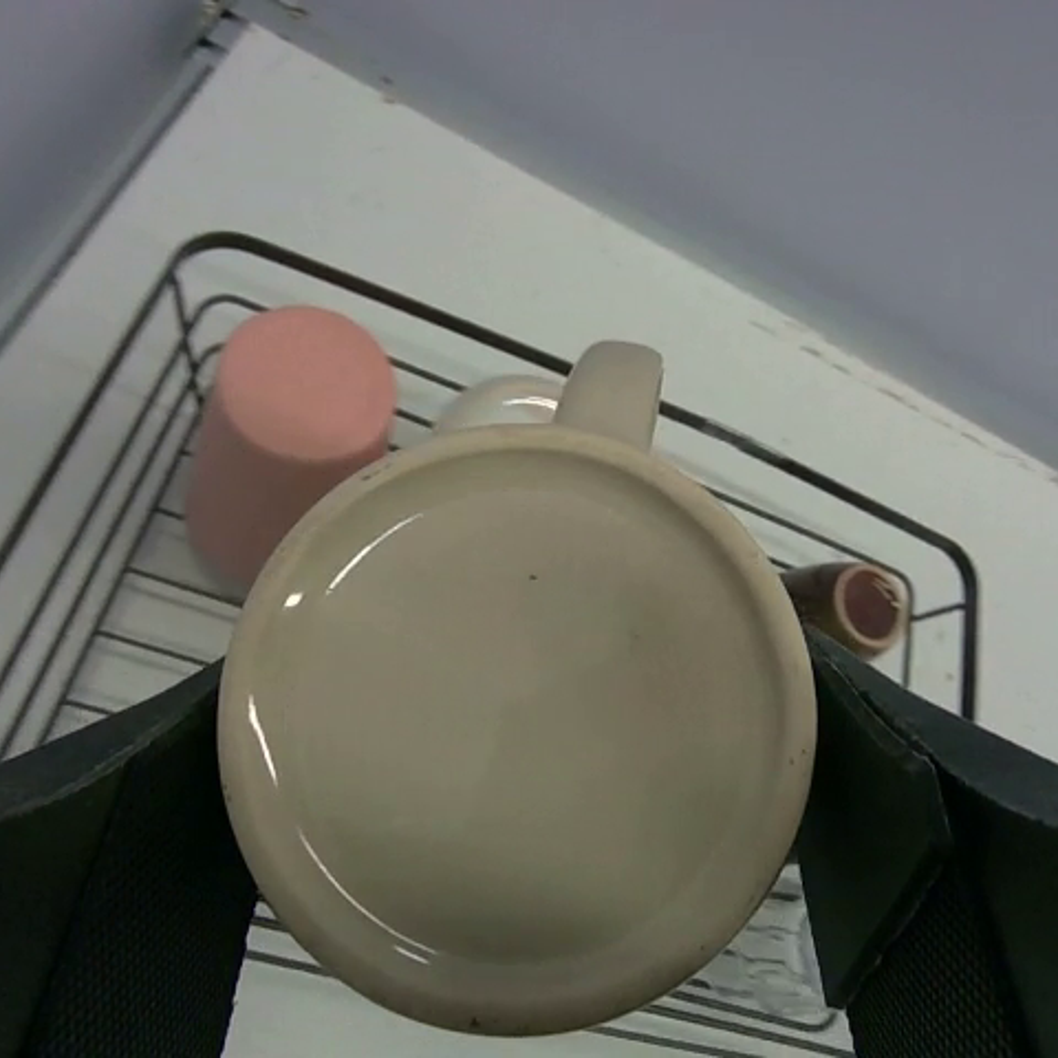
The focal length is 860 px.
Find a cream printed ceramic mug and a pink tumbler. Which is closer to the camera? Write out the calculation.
Cream printed ceramic mug: pixel (521, 715), depth ≈ 10.5 cm
Pink tumbler: pixel (300, 406), depth ≈ 29.2 cm
Compare the depths: 10.5 < 29.2
Closer: cream printed ceramic mug
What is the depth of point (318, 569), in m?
0.10
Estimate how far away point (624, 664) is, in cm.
10.6
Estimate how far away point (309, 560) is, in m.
0.10
